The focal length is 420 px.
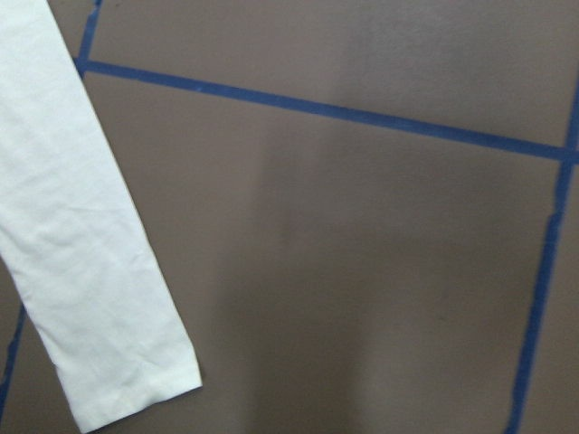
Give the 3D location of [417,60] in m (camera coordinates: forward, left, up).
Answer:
(0.324, -0.098, 0.120)

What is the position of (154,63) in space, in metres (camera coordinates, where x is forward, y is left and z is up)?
(0.355, 0.116, 0.129)

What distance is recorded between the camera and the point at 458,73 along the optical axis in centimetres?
31.8

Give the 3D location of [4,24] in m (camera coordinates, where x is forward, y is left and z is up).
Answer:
(0.377, 0.259, 0.173)

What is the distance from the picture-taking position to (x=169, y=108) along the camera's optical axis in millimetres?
352

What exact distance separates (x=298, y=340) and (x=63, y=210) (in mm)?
228

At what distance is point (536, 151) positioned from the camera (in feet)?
1.010

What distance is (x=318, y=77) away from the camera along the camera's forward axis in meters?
0.334

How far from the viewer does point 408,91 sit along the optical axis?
0.323 metres

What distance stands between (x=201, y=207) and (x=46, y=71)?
188 mm

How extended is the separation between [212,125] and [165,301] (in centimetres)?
15.0

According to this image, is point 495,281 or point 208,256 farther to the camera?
point 208,256

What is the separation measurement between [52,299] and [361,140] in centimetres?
29.0

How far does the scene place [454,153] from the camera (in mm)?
317

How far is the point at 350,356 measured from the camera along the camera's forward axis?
12.65 inches

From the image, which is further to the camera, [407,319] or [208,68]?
[208,68]

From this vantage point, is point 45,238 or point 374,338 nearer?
point 374,338

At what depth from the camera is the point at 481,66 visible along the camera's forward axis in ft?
1.038

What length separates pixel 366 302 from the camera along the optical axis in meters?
0.322

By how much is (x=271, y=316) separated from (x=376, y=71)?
0.688 ft

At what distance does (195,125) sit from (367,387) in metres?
0.250
